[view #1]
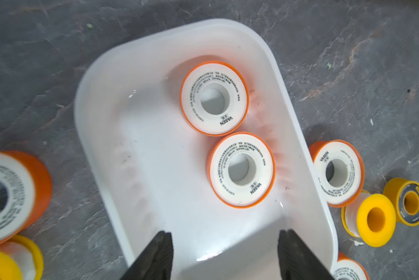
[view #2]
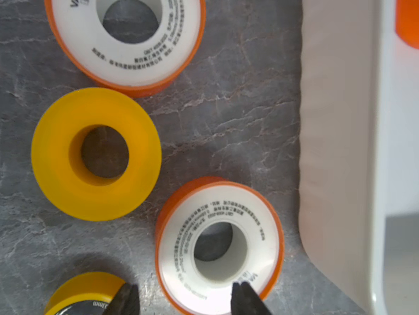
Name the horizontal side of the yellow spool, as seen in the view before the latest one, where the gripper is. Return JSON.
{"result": "left"}

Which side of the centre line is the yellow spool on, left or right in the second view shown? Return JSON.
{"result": "left"}

